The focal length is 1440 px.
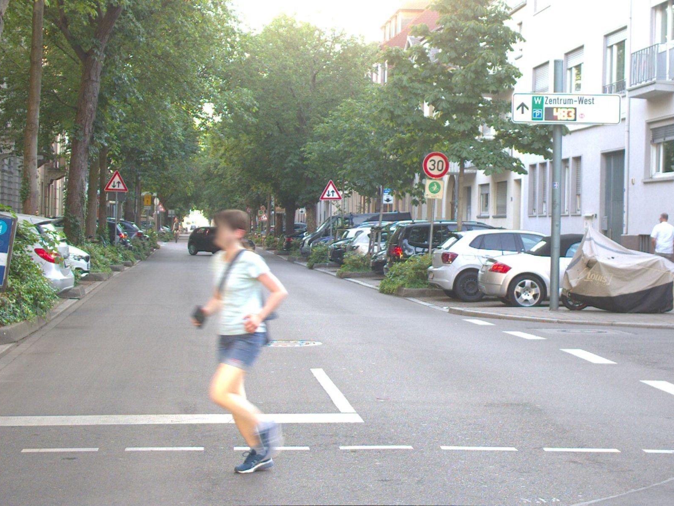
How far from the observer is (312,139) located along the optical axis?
6511 centimetres

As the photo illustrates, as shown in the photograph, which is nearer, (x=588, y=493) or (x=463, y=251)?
(x=588, y=493)

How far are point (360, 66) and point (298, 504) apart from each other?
57629 mm

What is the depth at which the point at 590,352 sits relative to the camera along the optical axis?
634 inches

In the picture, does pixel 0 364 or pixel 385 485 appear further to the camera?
pixel 0 364

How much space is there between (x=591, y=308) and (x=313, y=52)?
41.7 meters

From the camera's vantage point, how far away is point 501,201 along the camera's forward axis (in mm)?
55375

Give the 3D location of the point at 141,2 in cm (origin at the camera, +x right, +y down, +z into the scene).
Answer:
(-414, -526, 3055)

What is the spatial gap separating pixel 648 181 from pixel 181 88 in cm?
1551

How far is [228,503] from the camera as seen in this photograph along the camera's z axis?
7731 millimetres

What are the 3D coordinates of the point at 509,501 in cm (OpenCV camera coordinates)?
(94, 135, 787)

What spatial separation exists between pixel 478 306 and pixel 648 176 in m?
13.3

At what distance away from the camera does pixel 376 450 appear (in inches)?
371

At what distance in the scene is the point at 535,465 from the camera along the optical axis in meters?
8.95

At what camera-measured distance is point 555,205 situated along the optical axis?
1853 inches

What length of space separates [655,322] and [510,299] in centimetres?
718

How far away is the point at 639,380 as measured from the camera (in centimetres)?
1364

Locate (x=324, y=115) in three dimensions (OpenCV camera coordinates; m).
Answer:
(-0.59, -6.19, 65.56)

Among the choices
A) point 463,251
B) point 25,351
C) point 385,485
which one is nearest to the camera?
point 385,485

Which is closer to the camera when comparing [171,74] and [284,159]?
[171,74]

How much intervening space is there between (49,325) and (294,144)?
4643 centimetres

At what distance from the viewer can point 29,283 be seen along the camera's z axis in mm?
18344

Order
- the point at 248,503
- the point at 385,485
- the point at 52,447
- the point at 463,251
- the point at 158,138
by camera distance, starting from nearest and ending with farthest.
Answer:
1. the point at 248,503
2. the point at 385,485
3. the point at 52,447
4. the point at 463,251
5. the point at 158,138
